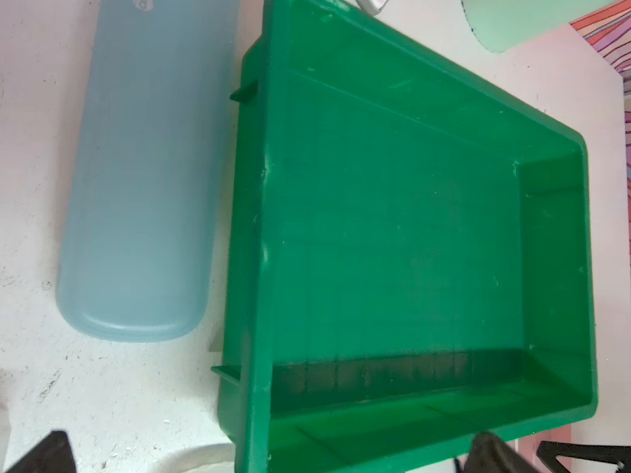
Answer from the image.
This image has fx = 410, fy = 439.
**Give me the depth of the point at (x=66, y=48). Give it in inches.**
The point at (x=66, y=48) sits about 7.5 inches away.

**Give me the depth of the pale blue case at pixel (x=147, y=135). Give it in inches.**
The pale blue case at pixel (x=147, y=135) sits about 7.8 inches away.

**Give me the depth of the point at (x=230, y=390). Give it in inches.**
The point at (x=230, y=390) sits about 8.7 inches away.

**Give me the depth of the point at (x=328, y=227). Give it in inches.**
The point at (x=328, y=227) sits about 11.4 inches away.

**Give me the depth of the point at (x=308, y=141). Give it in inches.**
The point at (x=308, y=141) sits about 11.1 inches away.

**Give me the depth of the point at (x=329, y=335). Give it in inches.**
The point at (x=329, y=335) sits about 11.2 inches away.

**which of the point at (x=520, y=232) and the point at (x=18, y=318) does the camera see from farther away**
That's the point at (x=520, y=232).

